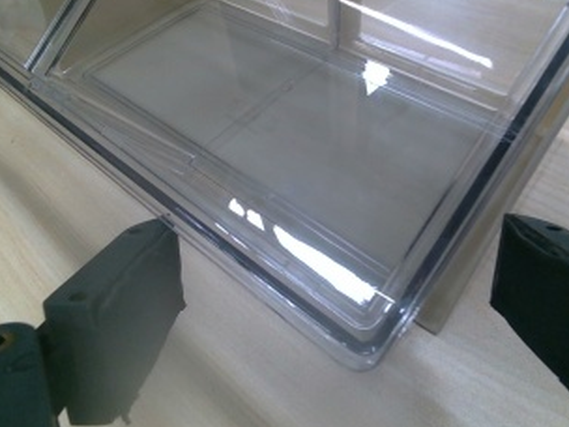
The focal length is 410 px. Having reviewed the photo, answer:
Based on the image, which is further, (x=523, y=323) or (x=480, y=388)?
(x=480, y=388)

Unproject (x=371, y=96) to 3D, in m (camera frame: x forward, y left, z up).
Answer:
(0.227, -0.049, 0.066)

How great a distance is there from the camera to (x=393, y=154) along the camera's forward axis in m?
0.20

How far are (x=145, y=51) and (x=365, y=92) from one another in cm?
15.2

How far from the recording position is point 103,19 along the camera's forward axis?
28.0 centimetres

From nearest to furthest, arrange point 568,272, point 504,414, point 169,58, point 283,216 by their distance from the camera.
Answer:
point 568,272
point 504,414
point 283,216
point 169,58

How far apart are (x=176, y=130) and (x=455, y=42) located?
17.9cm

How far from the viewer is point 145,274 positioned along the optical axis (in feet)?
0.26

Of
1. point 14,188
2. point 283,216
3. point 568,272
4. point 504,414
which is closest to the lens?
point 568,272

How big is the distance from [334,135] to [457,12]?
142 millimetres

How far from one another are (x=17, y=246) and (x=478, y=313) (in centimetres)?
20.3

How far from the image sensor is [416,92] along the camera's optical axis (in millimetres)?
225

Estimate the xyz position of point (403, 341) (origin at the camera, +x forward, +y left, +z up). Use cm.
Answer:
(14.8, -4.4, -4.7)

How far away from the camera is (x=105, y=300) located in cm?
6.7

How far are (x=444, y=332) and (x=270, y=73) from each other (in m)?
0.18

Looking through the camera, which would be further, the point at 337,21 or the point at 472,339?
the point at 337,21

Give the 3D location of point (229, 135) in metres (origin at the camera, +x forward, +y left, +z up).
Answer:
(0.219, 0.029, 0.042)

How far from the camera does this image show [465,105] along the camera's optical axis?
216mm

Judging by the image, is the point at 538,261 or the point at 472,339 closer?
the point at 538,261

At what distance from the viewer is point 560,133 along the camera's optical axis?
0.20 metres

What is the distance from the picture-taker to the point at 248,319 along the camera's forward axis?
16.0cm

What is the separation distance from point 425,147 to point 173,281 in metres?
0.15

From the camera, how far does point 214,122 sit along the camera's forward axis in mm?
227
